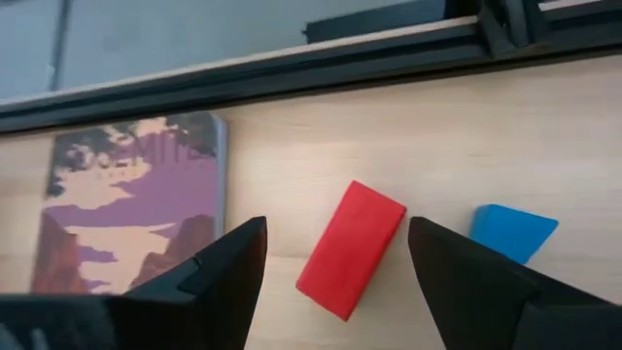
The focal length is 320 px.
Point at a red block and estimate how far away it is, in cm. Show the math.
Location: (352, 247)
Edge pixels: (320, 304), (380, 193)
Size in pixels = √((380 - 320)² + (304 - 193)²) = 126 px
Physical size ≈ 5.9 cm
Depth = focal length × physical size / size in pixels = 320 × 5.9 / 126 = 15.0 cm
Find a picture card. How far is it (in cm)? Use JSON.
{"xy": [131, 198], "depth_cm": 21.1}
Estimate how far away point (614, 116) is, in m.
0.145
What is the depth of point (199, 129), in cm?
20.1
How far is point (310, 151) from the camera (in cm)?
18.5
